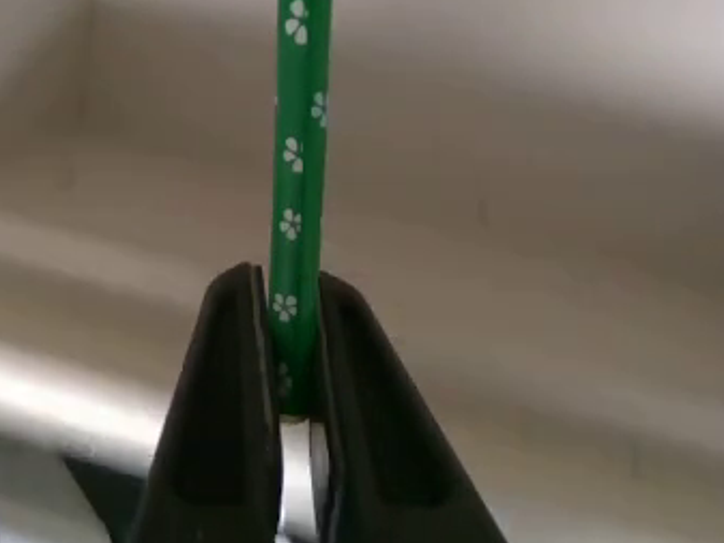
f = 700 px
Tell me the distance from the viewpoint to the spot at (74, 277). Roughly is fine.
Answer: 0.20 m
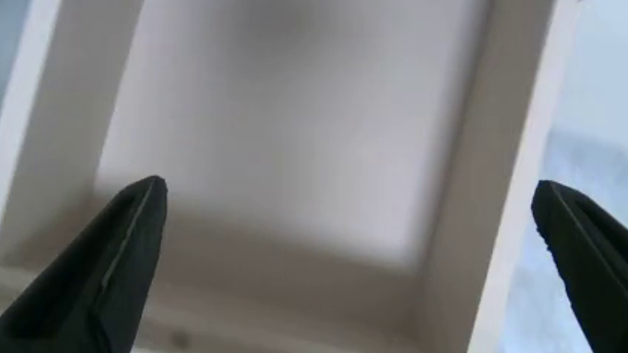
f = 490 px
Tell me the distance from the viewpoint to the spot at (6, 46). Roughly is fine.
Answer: 0.80 m
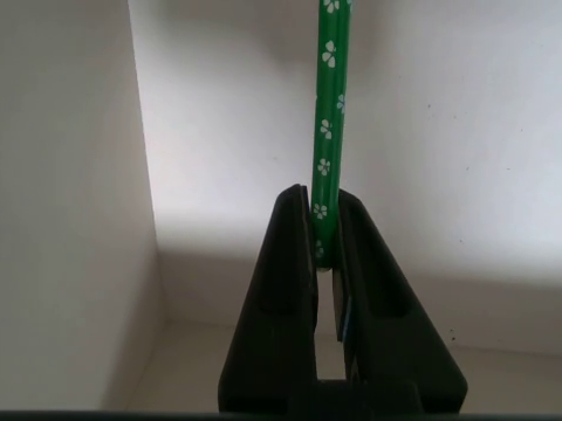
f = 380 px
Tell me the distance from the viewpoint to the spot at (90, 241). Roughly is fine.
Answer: 0.15 m
